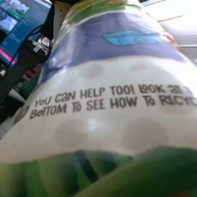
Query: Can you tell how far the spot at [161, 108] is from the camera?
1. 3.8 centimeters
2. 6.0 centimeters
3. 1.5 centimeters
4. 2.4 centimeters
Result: 2.
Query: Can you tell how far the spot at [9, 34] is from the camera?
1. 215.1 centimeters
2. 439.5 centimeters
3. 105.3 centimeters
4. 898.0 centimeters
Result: 3.
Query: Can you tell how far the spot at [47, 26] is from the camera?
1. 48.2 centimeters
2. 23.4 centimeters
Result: 1.
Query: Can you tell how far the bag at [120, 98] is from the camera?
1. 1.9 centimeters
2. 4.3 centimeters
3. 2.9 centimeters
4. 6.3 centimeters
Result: 4.
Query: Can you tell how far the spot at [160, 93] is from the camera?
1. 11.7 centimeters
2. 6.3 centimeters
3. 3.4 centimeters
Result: 2.
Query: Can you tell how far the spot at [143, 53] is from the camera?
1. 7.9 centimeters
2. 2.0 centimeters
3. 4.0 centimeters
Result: 1.
